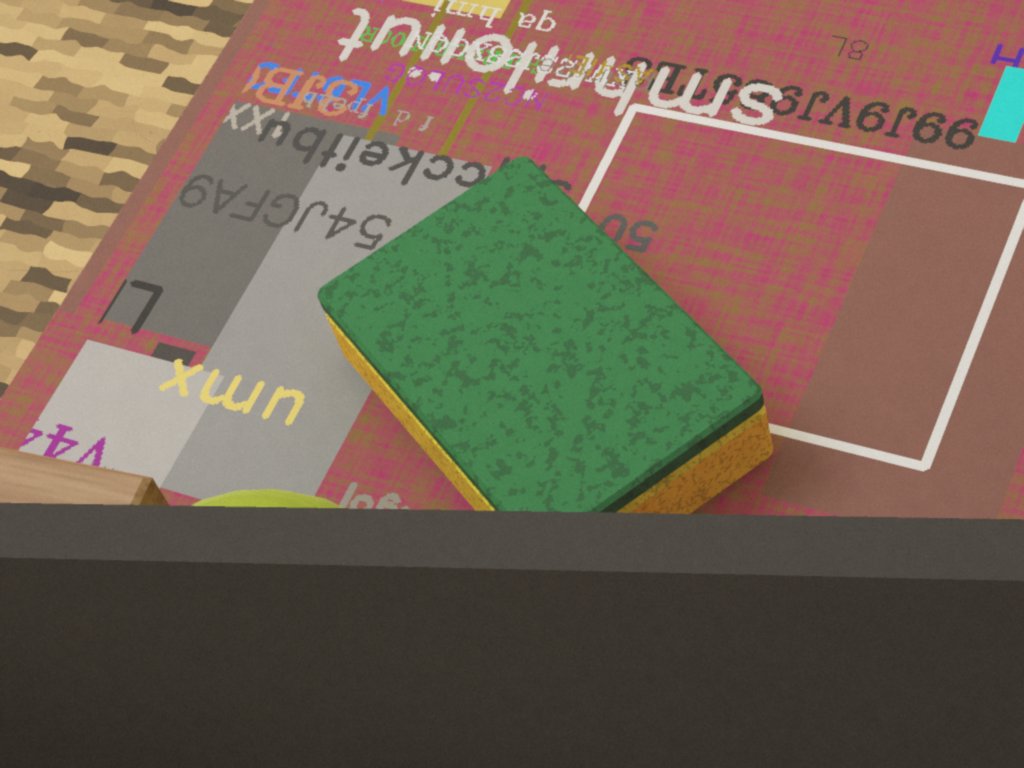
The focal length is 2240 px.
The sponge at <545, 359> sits 48.9 cm from the camera.
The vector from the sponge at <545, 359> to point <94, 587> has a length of 25.0 cm.
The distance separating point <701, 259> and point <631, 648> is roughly 29.5 cm.
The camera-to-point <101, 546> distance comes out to 24.2 cm.
